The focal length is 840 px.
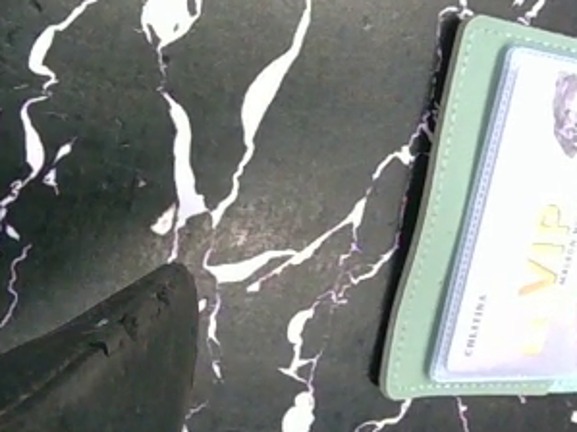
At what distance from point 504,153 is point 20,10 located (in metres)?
0.118

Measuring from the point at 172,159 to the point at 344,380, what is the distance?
0.077m

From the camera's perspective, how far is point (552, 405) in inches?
10.02

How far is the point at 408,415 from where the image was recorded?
0.235 meters

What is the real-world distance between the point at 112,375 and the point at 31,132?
0.084 m

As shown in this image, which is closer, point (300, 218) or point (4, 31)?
point (4, 31)

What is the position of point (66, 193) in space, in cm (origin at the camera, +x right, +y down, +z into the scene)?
(-4.7, -0.5, 18.6)

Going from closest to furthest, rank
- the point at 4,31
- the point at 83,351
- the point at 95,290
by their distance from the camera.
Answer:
the point at 83,351, the point at 4,31, the point at 95,290

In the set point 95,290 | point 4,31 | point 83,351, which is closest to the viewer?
point 83,351

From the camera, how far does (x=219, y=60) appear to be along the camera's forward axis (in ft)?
0.619

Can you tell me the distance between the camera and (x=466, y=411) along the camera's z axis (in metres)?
0.242

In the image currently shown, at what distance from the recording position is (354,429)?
0.230 metres

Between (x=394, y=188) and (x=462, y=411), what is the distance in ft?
0.244

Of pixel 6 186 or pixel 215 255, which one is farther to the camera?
pixel 215 255

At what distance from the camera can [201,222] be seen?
0.652ft

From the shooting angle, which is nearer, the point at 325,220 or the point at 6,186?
the point at 6,186

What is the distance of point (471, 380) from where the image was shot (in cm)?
23.1

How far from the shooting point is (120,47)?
0.181 metres

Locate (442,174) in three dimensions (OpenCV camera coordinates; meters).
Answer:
(0.040, -0.011, 0.210)

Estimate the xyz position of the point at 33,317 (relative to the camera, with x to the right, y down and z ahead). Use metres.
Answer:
(-0.055, 0.022, 0.192)

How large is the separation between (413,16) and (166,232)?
3.09 inches

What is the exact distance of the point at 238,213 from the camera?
0.201 metres

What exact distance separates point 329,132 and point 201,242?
0.131 ft
